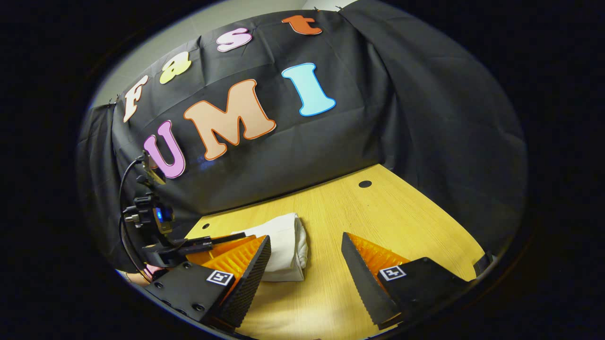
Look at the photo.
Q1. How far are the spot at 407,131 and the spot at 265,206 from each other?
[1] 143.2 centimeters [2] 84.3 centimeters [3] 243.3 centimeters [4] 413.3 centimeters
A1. [2]

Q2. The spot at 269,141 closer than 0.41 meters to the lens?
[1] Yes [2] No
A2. [2]

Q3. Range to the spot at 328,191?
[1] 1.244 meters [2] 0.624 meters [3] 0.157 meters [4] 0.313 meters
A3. [2]

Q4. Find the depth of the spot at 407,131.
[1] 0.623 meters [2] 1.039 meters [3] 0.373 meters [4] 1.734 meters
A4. [1]

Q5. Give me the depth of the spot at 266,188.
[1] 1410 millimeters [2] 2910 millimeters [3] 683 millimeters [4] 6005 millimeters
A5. [3]

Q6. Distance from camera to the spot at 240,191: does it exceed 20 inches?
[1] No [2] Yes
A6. [2]

